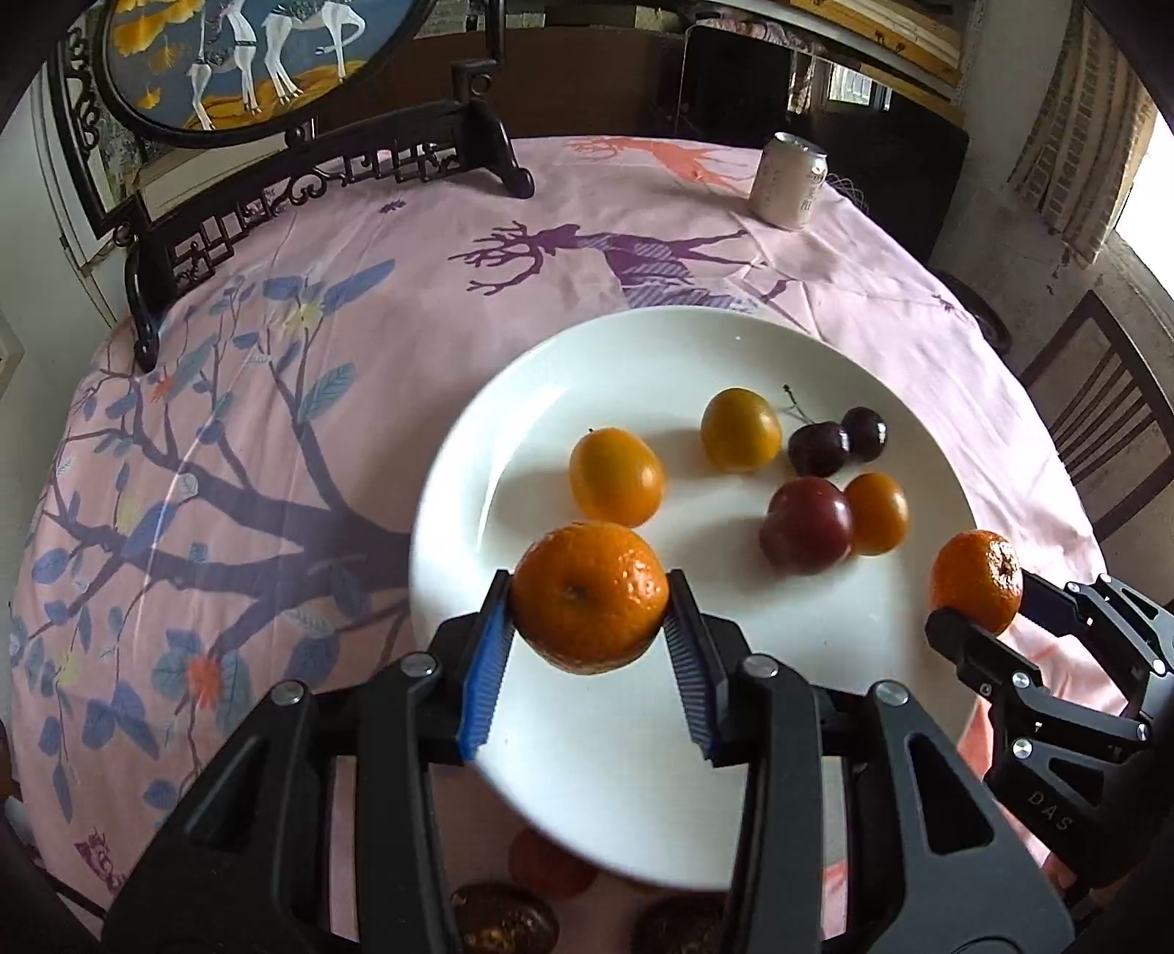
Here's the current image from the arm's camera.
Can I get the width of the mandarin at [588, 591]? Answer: roughly 36 millimeters
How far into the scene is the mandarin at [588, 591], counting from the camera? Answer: roughly 98 millimeters
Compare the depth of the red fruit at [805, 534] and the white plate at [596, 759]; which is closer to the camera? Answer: the white plate
